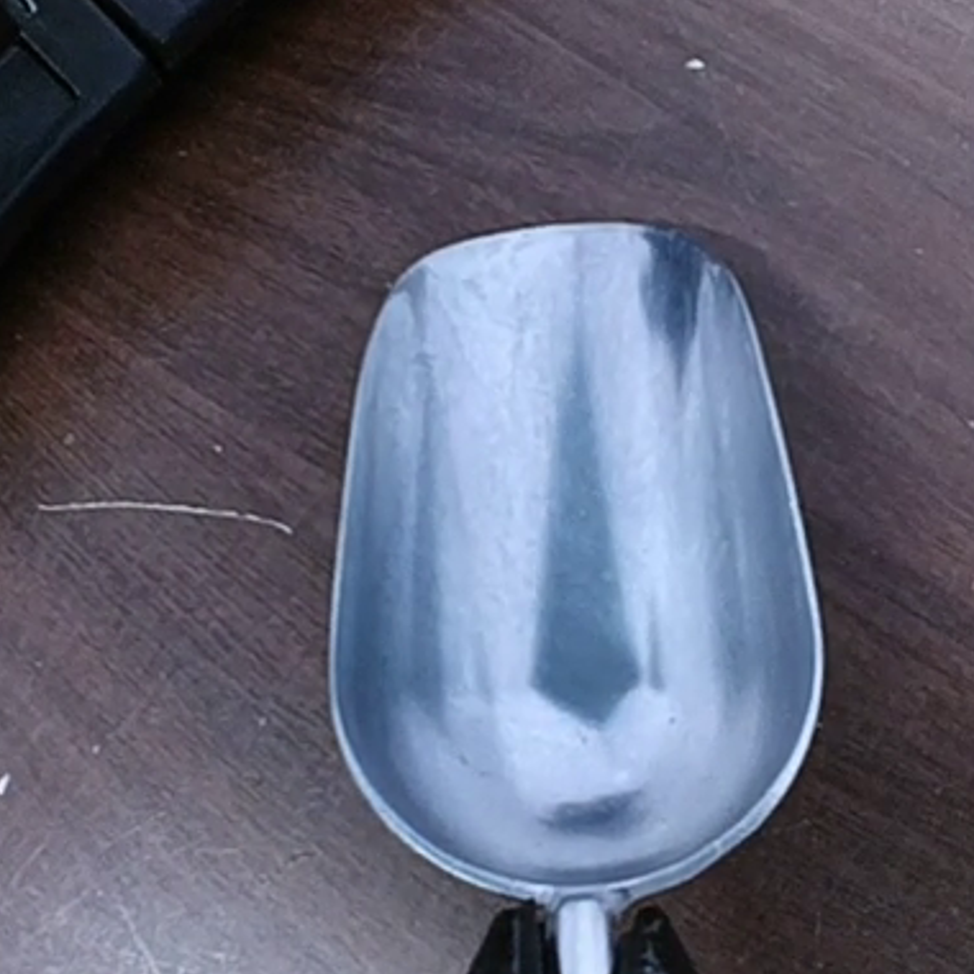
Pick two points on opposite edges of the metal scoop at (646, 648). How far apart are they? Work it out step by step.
Physical span ≈ 5.9 cm
Edge pixels: (335, 703), (820, 618)
Apparent span = √((820 - 335)² + (703 - 618)²) = 492 px
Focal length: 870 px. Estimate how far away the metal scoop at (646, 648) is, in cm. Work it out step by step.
Distance = focal length · physical span / apparent span = 870 · 5.9 / 492 = 10.4 cm
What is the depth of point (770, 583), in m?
0.106
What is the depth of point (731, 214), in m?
0.158
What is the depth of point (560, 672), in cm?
11.2
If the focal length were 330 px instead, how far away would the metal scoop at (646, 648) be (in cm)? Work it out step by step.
Distance = focal length · physical span / apparent span = 330 · 5.9 / 492 = 4.0 cm
